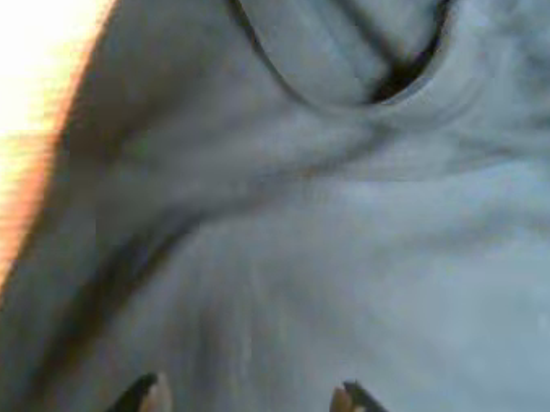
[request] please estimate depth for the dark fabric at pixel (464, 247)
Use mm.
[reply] Roughly 183 mm from the viewpoint.
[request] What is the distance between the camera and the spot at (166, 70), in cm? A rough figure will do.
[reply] Estimated at 17 cm.
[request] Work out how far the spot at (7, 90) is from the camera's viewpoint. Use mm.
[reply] I'd say 163 mm.
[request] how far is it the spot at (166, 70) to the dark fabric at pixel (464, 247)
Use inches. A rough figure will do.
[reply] The distance is about 5 in.
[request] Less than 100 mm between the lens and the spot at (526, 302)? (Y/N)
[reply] N
